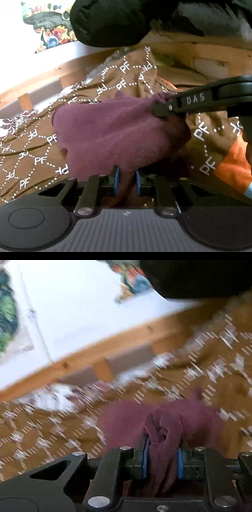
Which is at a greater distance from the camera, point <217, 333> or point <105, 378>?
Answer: Point <105, 378>
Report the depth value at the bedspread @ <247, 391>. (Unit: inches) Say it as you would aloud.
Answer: Ten inches
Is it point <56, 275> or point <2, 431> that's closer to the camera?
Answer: Point <2, 431>
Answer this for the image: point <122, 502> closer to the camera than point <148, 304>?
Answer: Yes
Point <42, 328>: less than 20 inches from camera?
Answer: No
